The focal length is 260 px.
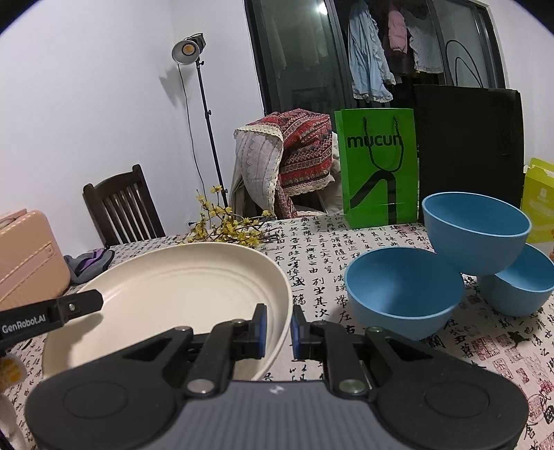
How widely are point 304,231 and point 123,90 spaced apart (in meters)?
1.258

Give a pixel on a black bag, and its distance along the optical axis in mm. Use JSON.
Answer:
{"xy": [467, 149], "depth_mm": 409}

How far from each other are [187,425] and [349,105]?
2171 millimetres

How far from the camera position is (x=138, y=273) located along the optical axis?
0.213 m

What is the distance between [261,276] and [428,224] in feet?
0.682

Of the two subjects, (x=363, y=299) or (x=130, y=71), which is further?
(x=130, y=71)

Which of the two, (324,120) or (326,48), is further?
(326,48)

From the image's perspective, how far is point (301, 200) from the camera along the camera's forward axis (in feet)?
4.092

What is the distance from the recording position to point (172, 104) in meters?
1.536

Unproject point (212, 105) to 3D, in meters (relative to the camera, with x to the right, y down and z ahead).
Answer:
(-0.468, -1.022, 1.581)

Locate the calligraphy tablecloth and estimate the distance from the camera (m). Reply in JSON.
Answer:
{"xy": [346, 249], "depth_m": 0.514}

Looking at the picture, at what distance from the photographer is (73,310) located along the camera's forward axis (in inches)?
5.55

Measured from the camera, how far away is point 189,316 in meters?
0.180

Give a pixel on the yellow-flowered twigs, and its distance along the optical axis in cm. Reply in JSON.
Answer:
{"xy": [229, 228], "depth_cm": 54.5}

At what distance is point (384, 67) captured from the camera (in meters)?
1.919

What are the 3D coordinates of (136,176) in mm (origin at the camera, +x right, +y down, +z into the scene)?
(-714, -369, 1123)

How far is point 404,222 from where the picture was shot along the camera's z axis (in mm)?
578

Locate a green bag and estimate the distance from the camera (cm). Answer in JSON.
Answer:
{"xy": [379, 166], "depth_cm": 52.1}

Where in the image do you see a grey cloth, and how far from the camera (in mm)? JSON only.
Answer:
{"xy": [90, 265], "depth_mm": 617}

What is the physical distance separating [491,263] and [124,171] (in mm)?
1368

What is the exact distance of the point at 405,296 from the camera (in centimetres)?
33.8

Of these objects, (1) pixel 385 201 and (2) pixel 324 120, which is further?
(2) pixel 324 120

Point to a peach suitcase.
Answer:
(31, 256)
